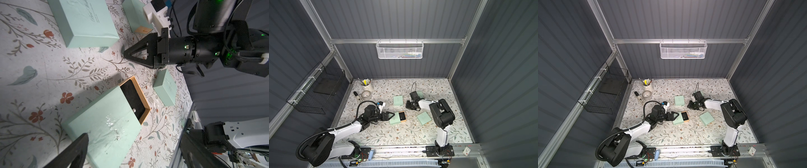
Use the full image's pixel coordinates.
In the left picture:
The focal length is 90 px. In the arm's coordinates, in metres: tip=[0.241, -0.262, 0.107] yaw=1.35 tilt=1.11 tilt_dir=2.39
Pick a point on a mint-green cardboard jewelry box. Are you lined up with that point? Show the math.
Mint-green cardboard jewelry box: pixel (101, 120)
Where the gripper would land, going straight down: (106, 135)
Gap right in the picture ≈ -0.009 m
Gap up in the picture ≈ 0.016 m
Picture right, in the arm's axes = (cos(yaw), sin(yaw)) = (cos(1.35), sin(1.35)) = (0.219, 0.976)
Picture up, in the arm's axes = (-sin(yaw), cos(yaw)) = (-0.976, 0.219)
Move = gap right × picture right + gap up × picture up = -0.009 × (0.219, 0.976) + 0.016 × (-0.976, 0.219) = (-0.018, -0.005) m
New position = tip + move = (0.241, -0.262) + (-0.018, -0.005) = (0.223, -0.267) m
Length of the move = √((-0.018)² + (-0.005)²) = 0.019 m
Lined up (within 0.02 m)? 0.019 < 0.02, so yes
